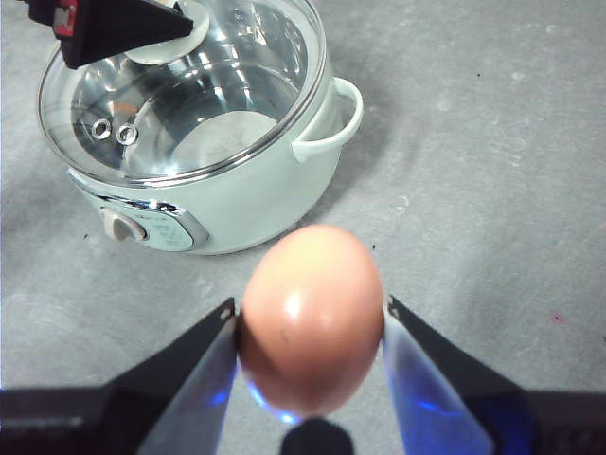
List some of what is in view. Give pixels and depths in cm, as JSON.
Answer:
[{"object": "pot", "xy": [227, 205], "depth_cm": 32.5}, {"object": "brown-orange egg", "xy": [310, 318], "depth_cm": 10.6}]

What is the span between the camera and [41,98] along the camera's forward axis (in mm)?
358

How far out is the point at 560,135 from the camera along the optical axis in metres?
0.426

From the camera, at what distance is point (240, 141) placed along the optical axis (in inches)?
17.57

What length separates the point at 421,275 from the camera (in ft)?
1.248

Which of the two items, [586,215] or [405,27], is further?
[405,27]

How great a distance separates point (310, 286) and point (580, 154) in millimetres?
408

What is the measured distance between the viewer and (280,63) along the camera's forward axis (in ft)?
1.364

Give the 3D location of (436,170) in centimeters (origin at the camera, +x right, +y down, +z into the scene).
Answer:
(12.7, -5.6, 42.8)

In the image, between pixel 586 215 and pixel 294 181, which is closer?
pixel 294 181

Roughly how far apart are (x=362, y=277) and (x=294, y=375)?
31mm

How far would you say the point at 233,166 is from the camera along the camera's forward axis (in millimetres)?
297

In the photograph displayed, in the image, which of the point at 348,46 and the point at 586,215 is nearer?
the point at 586,215

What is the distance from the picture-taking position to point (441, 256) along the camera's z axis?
386 millimetres

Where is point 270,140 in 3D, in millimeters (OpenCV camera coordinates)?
(-28, -60, 302)

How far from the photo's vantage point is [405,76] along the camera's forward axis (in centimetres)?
49.3

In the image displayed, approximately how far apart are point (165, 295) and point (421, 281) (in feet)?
0.786

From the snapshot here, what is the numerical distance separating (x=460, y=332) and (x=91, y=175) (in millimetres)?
312
